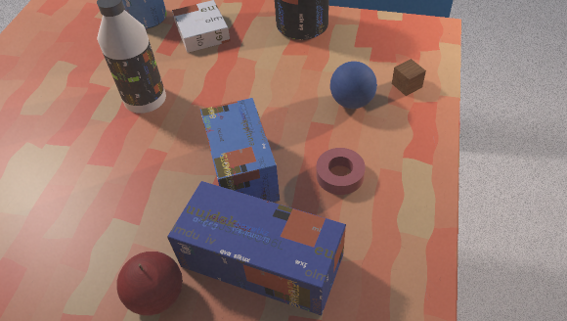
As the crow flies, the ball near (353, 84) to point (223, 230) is 11.0 inches.
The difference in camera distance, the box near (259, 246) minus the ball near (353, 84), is -6.5 inches.
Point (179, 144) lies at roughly 27.7 inches from the camera.
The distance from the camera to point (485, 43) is 71.6 inches.
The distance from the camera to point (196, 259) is 21.7 inches.
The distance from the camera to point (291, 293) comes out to 20.5 inches.
